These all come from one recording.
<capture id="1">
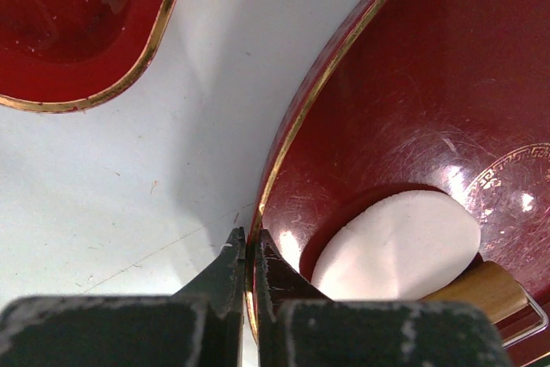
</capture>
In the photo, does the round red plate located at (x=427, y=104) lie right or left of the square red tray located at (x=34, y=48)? right
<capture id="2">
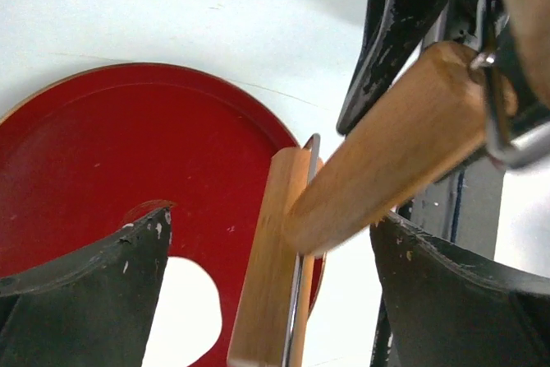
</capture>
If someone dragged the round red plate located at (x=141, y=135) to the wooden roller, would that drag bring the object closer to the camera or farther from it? closer
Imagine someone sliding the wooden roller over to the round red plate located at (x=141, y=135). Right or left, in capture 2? left
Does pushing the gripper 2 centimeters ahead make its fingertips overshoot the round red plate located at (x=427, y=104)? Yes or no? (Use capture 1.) no
